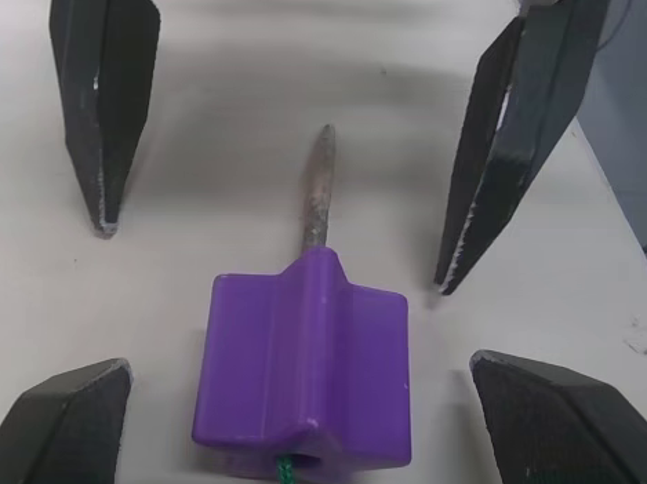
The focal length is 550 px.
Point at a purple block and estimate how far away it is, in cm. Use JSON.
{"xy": [304, 366], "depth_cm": 7.4}
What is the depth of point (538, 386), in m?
0.078
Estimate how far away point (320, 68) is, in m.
0.153
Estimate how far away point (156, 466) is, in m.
0.094
